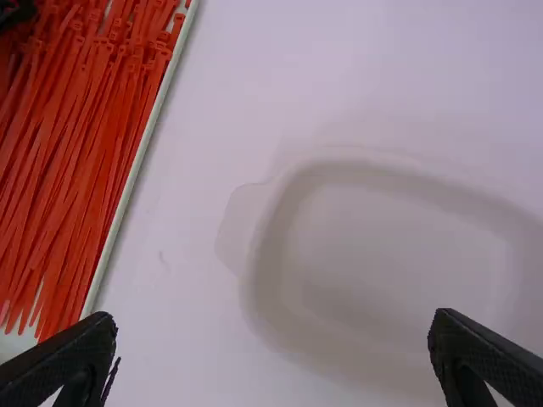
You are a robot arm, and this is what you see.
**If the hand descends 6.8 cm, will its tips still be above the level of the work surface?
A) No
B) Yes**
B) Yes

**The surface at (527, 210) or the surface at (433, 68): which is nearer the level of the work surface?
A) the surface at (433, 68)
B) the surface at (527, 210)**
A) the surface at (433, 68)

